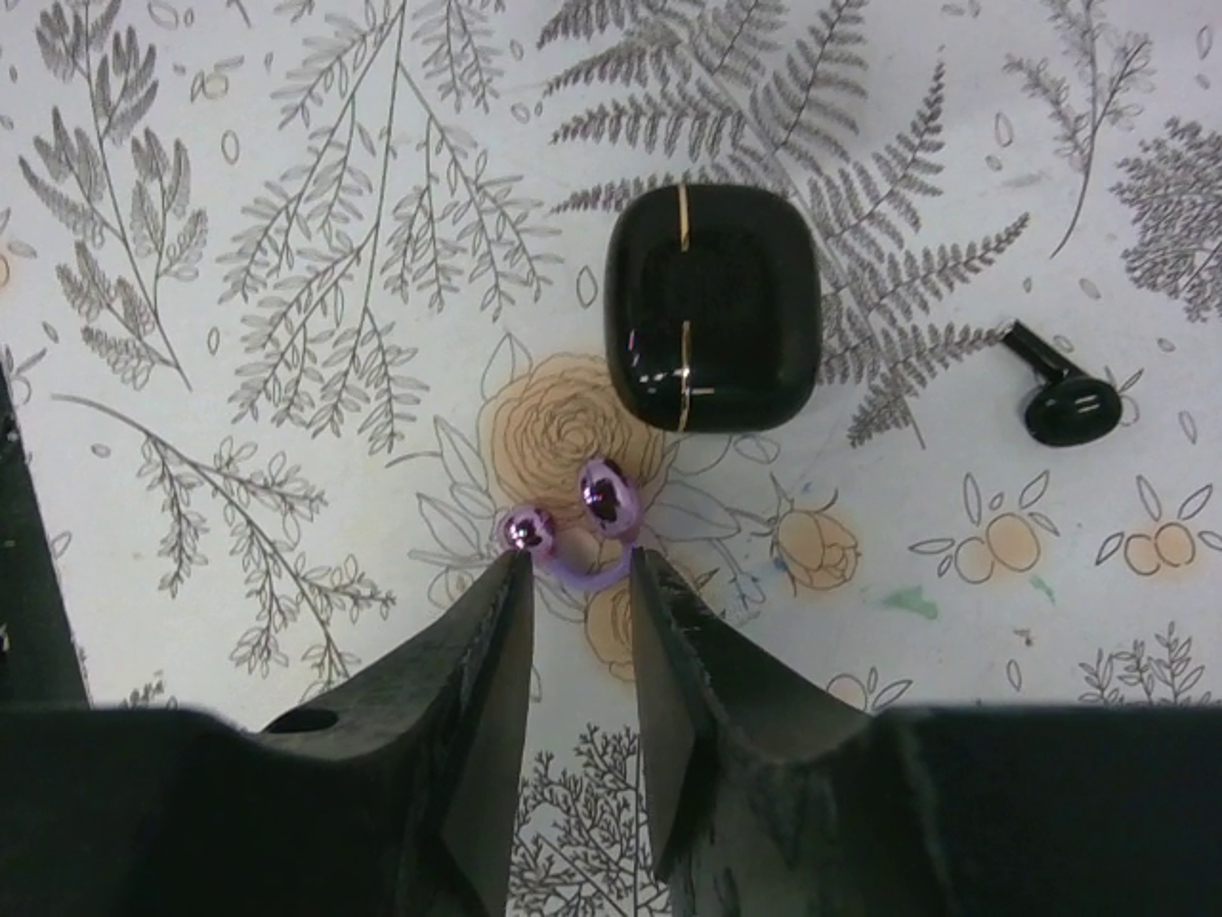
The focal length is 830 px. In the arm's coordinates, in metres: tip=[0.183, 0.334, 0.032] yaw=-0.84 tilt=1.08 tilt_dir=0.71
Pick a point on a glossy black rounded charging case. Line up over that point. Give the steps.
Glossy black rounded charging case: at (715, 297)
Spot straight below the gripper: (578, 580)
Error right in the image ≈ 0.027 m
Error up in the image ≈ 0.054 m
Image right, in the arm's axes = (cos(yaw), sin(yaw)) = (cos(-0.84), sin(-0.84)) = (0.667, -0.745)
Image up, in the arm's axes = (-sin(yaw), cos(yaw)) = (0.745, 0.667)
Move = error right × image right + error up × image up = 0.027 × (0.667, -0.745) + 0.054 × (0.745, 0.667) = (0.058, 0.016) m
Target = tip + move = (0.183, 0.334) + (0.058, 0.016) = (0.241, 0.350) m
Length of the move = √(0.058² + 0.016²) = 0.060 m
Already lined up (within 0.02 m)? 0.060 ≥ 0.02, so no
